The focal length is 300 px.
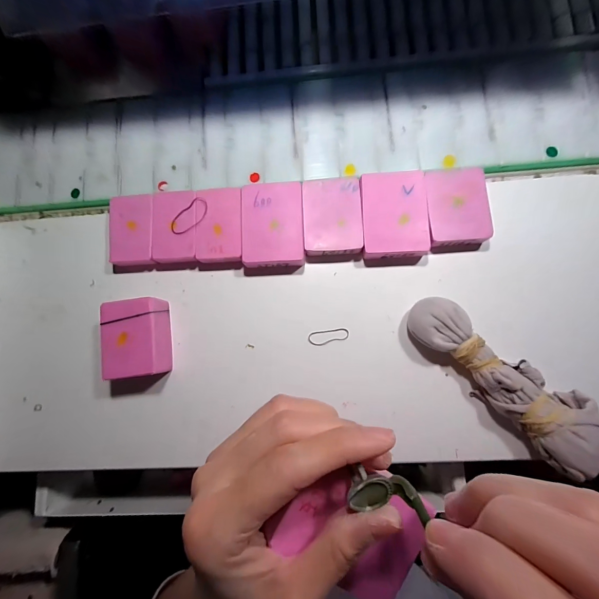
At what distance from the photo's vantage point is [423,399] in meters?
0.272

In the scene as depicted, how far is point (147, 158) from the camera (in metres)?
0.312

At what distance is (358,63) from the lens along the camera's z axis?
32.1cm

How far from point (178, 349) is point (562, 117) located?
43.4cm

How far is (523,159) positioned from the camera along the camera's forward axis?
29.0 centimetres

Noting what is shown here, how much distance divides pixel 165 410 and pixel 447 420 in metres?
0.259

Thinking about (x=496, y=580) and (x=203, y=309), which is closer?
(x=496, y=580)

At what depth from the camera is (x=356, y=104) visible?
0.305 meters

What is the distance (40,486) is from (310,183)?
0.434 m

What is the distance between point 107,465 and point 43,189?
28.8cm

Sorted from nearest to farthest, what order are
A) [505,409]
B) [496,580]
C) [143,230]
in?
[496,580] < [505,409] < [143,230]

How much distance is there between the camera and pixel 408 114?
0.300 m

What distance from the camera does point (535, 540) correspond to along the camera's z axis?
7.5cm

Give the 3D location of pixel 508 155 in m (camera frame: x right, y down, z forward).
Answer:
(0.203, -0.140, 0.292)

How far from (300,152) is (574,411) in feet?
1.048

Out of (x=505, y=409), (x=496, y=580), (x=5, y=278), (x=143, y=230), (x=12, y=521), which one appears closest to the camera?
(x=496, y=580)

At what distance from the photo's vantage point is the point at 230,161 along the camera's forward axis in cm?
30.5

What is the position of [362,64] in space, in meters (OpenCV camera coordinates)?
(0.068, -0.251, 0.321)

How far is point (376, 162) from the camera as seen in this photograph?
29.7 cm

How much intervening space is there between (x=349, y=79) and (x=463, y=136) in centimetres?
13.1

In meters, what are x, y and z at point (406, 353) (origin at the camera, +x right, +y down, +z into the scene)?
(0.098, 0.050, 0.277)

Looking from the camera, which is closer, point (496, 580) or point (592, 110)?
point (496, 580)
